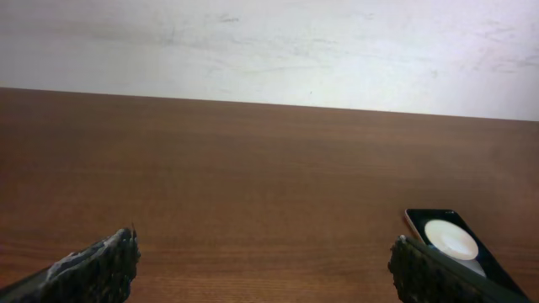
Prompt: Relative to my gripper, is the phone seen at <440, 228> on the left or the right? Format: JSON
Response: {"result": "right"}

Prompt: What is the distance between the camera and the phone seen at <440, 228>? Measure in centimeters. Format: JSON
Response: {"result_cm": 33.0}

